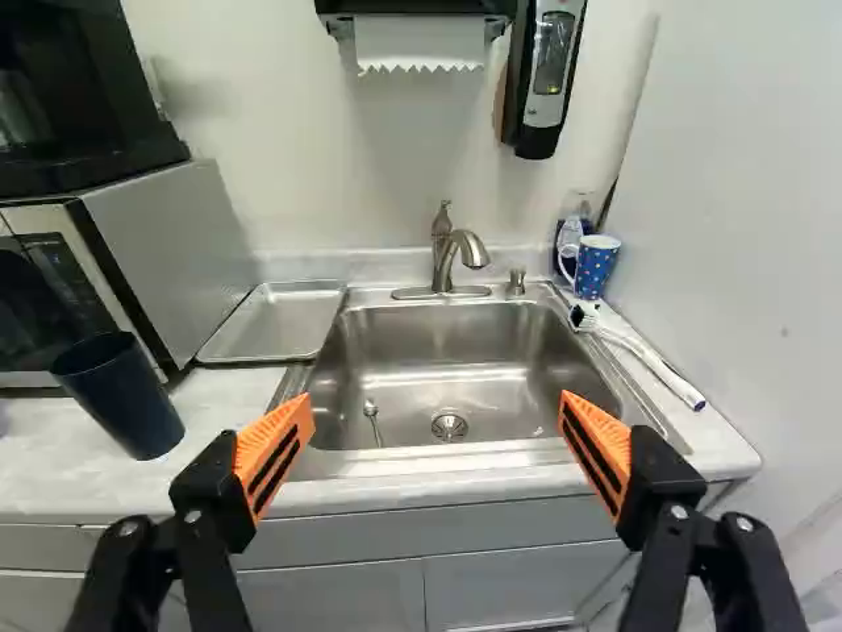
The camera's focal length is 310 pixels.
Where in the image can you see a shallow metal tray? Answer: (276, 323)
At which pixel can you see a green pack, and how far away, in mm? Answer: Not found
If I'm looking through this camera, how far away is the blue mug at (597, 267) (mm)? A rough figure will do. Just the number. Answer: 742
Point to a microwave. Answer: (173, 250)
